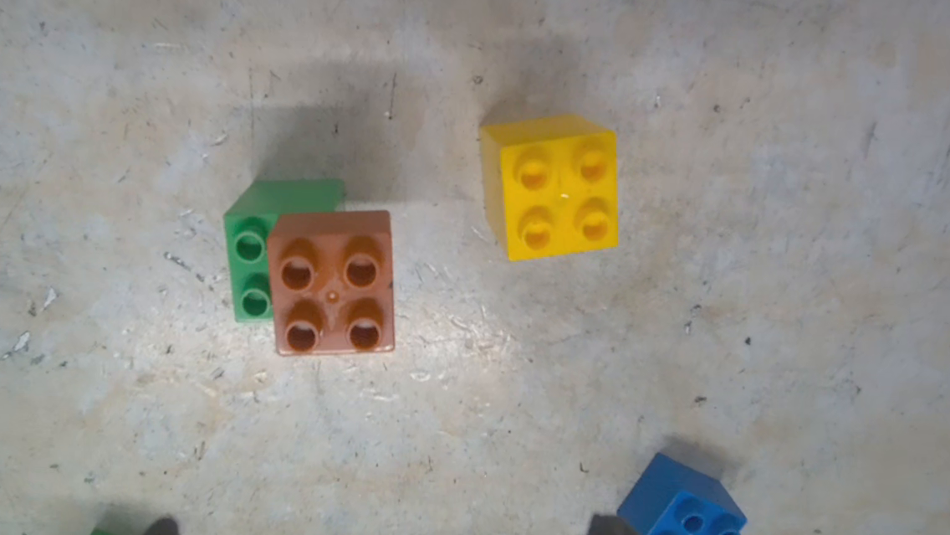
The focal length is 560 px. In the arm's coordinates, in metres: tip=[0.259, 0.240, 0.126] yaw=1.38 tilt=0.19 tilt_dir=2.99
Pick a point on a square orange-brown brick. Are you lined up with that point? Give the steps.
Square orange-brown brick: at (327, 248)
Where the gripper would land: (398, 347)
Error right in the image: about -0.018 m
Error up in the image: about 0.026 m
Image right, in the arm's axes = (cos(yaw), sin(yaw)) = (cos(1.38), sin(1.38)) = (0.190, 0.982)
Image up, in the arm's axes = (-sin(yaw), cos(yaw)) = (-0.982, 0.190)
Move = error right * image right + error up * image up = -0.018 * (0.190, 0.982) + 0.026 * (-0.982, 0.190) = (-0.029, -0.013) m
Target = tip + move = (0.259, 0.240) + (-0.029, -0.013) = (0.230, 0.227) m
Length of the move = sqrt((-0.029)^2 + (-0.013)^2) = 0.032 m
Lined up (within 0.02 m)? 0.032 >= 0.02, so no
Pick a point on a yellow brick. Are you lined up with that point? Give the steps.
Yellow brick: at (549, 171)
Where the gripper would land: (398, 347)
Error right in the image: about 0.041 m
Error up in the image: about 0.042 m
Image right, in the arm's axes = (cos(yaw), sin(yaw)) = (cos(1.38), sin(1.38)) = (0.190, 0.982)
Image up, in the arm's axes = (-sin(yaw), cos(yaw)) = (-0.982, 0.190)
Move = error right * image right + error up * image up = 0.041 * (0.190, 0.982) + 0.042 * (-0.982, 0.190) = (-0.033, 0.048) m
Target = tip + move = (0.259, 0.240) + (-0.033, 0.048) = (0.226, 0.288) m
Length of the move = sqrt((-0.033)^2 + 0.048^2) = 0.058 m
Lined up (within 0.02 m)? 0.058 >= 0.02, so no
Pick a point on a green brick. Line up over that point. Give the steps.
Green brick: at (271, 206)
Where the gripper would land: (398, 347)
Error right in the image: about -0.038 m
Error up in the image: about 0.029 m
Image right, in the arm's axes = (cos(yaw), sin(yaw)) = (cos(1.38), sin(1.38)) = (0.190, 0.982)
Image up, in the arm's axes = (-sin(yaw), cos(yaw)) = (-0.982, 0.190)
Move = error right * image right + error up * image up = -0.038 * (0.190, 0.982) + 0.029 * (-0.982, 0.190) = (-0.036, -0.032) m
Target = tip + move = (0.259, 0.240) + (-0.036, -0.032) = (0.223, 0.208) m
Length of the move = sqrt((-0.036)^2 + (-0.032)^2) = 0.048 m
Already lined up (within 0.02 m)? 0.048 >= 0.02, so no
